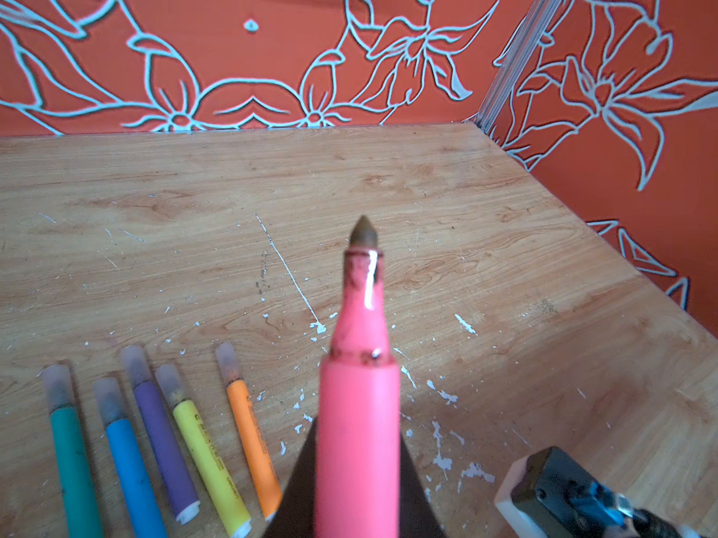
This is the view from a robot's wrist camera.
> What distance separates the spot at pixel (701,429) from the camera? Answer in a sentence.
The spot at pixel (701,429) has a depth from the camera of 36.0 centimeters.
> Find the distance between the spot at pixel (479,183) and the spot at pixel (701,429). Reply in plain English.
Straight-line distance, the spot at pixel (479,183) to the spot at pixel (701,429): 41.3 centimeters.
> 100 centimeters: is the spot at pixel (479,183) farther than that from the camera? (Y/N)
N
